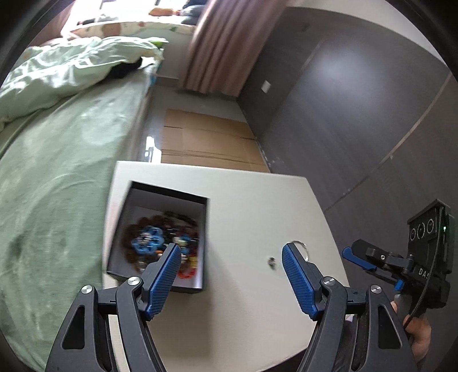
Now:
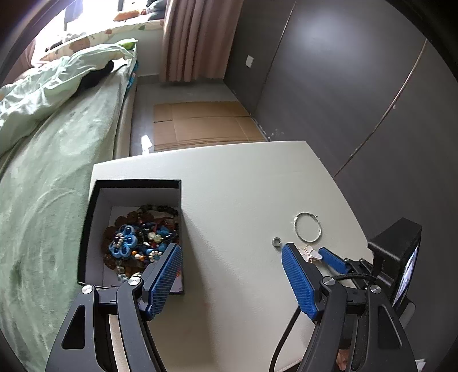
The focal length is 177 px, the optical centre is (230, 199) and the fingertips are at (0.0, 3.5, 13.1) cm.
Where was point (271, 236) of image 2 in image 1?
[267, 256]
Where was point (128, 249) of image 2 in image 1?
[155, 248]
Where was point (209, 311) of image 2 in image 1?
[211, 311]
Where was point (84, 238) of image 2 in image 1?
[115, 232]
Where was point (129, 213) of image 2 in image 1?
[154, 216]
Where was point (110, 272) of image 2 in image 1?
[129, 265]
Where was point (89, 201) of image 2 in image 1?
[123, 198]
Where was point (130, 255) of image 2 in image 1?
[154, 253]
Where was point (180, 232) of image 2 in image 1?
[199, 240]
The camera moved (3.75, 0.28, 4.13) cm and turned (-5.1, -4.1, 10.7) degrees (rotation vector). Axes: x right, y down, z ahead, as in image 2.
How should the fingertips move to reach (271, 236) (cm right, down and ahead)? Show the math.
Match in image 1: (267, 256)
Lens distortion: too large to triangulate
Depth by eye ≈ 22.7 cm
Right of the camera ≈ 5.5 cm
Down from the camera ≈ 5.0 cm
Offset = (right, down, depth) - fingertips = (5.5, 5.0, 22.7) - (0.0, 3.5, 13.1) = (5.5, 1.5, 9.6) cm
Between the fingers? no
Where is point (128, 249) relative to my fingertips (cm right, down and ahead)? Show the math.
Match in image 1: (155, 248)
Lens distortion: too large to triangulate
Depth by eye ≈ 14.4 cm
Right of the camera ≈ -9.7 cm
Down from the camera ≈ 4.8 cm
Offset = (right, down, depth) - fingertips = (-9.7, 4.8, 14.4) - (0.0, 3.5, 13.1) = (-9.7, 1.3, 1.3) cm
Between the fingers? no
